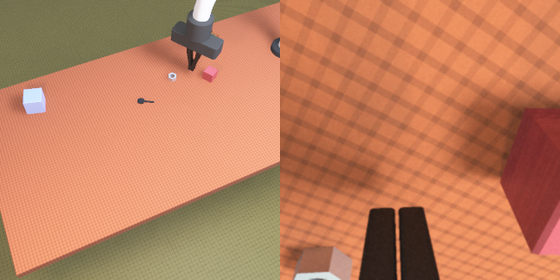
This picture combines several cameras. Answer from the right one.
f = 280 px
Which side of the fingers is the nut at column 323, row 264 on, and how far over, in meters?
Left: 0.035 m

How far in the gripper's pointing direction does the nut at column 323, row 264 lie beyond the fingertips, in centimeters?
1.1 cm

